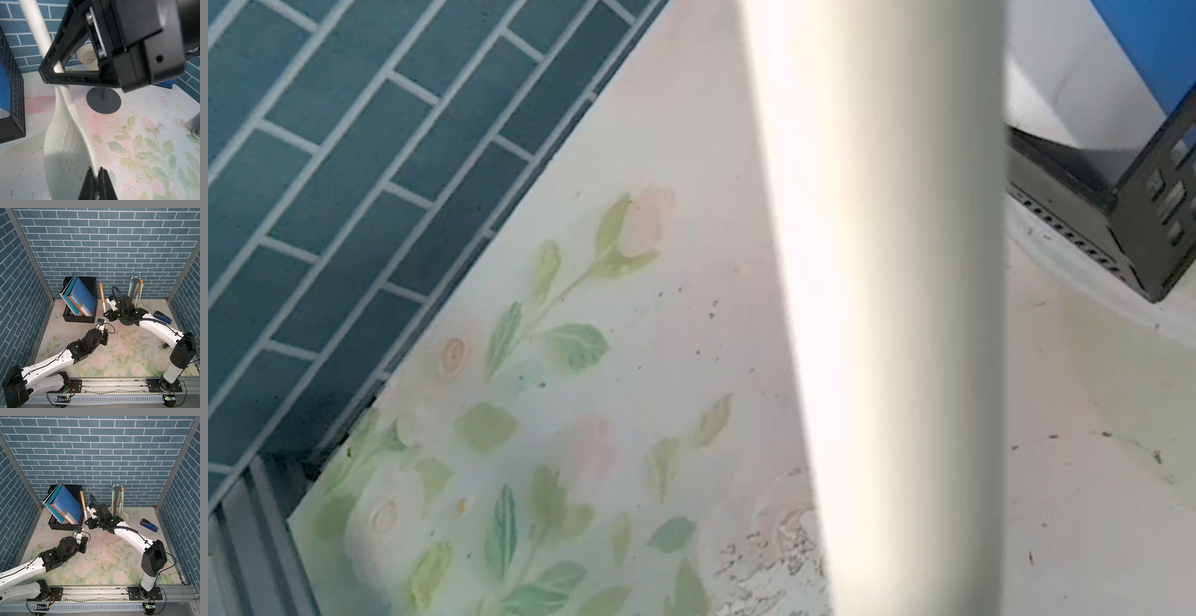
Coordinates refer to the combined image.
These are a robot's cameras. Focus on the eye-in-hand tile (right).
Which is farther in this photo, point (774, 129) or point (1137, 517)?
point (1137, 517)

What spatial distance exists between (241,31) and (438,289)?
0.215 metres

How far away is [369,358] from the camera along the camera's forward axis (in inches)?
27.29

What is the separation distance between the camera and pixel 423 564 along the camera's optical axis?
54.7cm

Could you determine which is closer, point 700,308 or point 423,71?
point 700,308

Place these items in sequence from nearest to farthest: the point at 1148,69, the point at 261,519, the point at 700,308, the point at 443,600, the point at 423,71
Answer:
the point at 1148,69 → the point at 700,308 → the point at 443,600 → the point at 423,71 → the point at 261,519

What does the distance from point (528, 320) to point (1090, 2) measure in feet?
1.303

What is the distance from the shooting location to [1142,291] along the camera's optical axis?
0.311 meters

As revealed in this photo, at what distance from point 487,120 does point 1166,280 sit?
48.6 cm

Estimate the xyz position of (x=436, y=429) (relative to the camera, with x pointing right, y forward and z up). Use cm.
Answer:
(-15.4, 58.3, -6.7)

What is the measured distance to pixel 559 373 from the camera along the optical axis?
52.9 centimetres

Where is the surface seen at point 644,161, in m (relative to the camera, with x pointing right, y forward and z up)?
(-0.031, 0.545, 0.088)

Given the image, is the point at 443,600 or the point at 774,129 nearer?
the point at 774,129

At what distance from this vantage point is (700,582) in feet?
1.383

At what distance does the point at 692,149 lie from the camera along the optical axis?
20.51 inches

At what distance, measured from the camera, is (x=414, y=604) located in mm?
541

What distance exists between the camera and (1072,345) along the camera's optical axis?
0.336 metres

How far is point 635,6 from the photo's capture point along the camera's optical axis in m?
0.646

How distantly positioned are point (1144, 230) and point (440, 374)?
0.457m

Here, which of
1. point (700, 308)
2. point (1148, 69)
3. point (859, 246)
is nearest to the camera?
point (859, 246)

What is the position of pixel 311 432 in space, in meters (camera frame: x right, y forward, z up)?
(-0.269, 0.702, -0.079)

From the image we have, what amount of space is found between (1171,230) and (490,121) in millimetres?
489

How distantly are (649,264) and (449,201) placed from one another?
0.213 m
